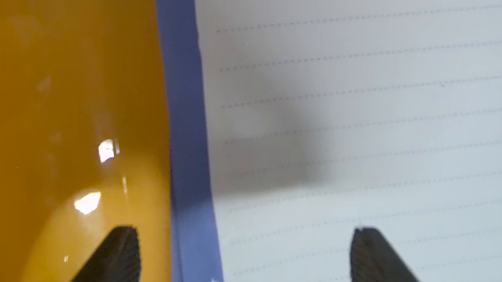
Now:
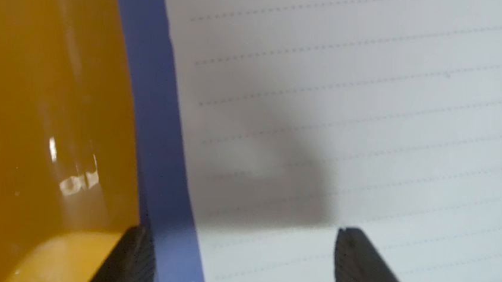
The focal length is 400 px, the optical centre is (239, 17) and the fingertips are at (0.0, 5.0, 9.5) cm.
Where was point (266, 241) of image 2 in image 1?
[279, 236]
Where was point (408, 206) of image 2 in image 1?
[412, 205]
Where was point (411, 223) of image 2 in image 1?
[414, 221]
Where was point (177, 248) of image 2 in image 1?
[198, 244]
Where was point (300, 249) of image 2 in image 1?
[311, 243]
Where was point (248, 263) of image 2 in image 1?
[262, 258]
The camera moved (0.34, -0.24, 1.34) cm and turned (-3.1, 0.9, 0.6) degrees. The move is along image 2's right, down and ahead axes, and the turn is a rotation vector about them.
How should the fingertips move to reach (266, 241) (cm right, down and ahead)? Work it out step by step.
Match in image 1: (279, 236)
Lens distortion: small
With the camera's turn undone = (279, 236) rotated by (3.1, -0.9, -0.6) degrees = (274, 208)
Disparity in y = 208 - 241 = -33 px
Pixels from centre = 208 - 17 = 191 px
Depth = (focal length * move down - pixels from centre * move ahead) / disparity = (400 * (-0.24) - 191 * 1.34) / (-33) = (-96 - 255.94) / (-33) = -351.94 / (-33) = 10.7 cm
Right of the camera: about 0.7 cm
Down from the camera: about 5.6 cm
From the fingertips = (right, down, depth) - fingertips = (0.7, 5.6, 10.7) - (0.0, 5.0, 9.5) = (0.7, 0.6, 1.2) cm
If I closed now, would that point be between the fingertips? maybe
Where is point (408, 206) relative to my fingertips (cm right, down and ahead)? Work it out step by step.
Match in image 1: (412, 205)
Lens distortion: small
With the camera's turn undone = (412, 205) rotated by (3.1, -0.9, -0.6) degrees = (402, 176)
Disparity in y = 176 - 206 = -30 px
Pixels from centre = 176 - 17 = 159 px
Depth = (focal length * move down - pixels from centre * move ahead) / disparity = (400 * (-0.24) - 159 * 1.34) / (-30) = (-96 - 213.06) / (-30) = -309.06 / (-30) = 10.3 cm
Right of the camera: about 4.4 cm
Down from the camera: about 4.6 cm
From the fingertips = (right, down, depth) - fingertips = (4.4, 4.6, 10.3) - (0.0, 5.0, 9.5) = (4.4, -0.4, 0.8) cm
If I closed now, would that point be between the fingertips? maybe
